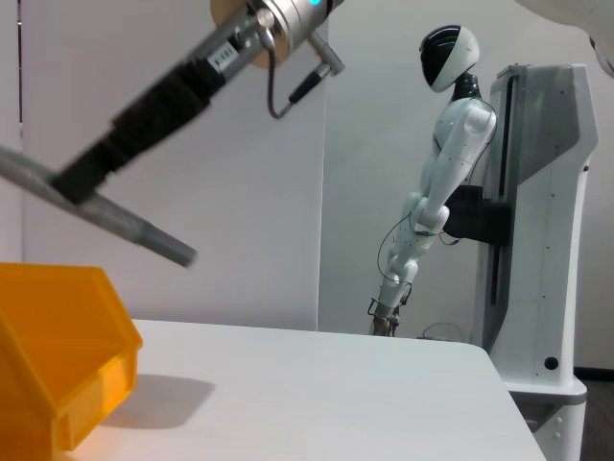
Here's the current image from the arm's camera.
- Of the spot at pixel <580, 387> and the spot at pixel <103, 316>, which one is farther from the camera?
- the spot at pixel <580, 387>
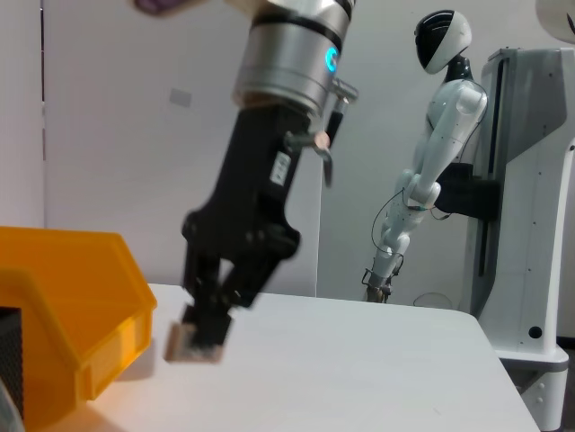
- Of the spot at pixel <334, 416> and the spot at pixel <166, 262>, which one is farther from the camera?
- the spot at pixel <166, 262>
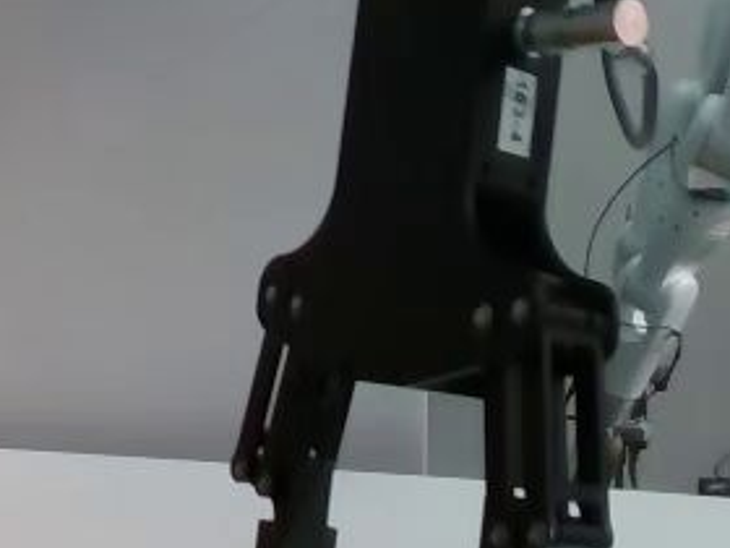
- Of the spot at pixel <491, 69> and the spot at pixel <123, 502>, which one is farther from the camera?
- the spot at pixel <123, 502>
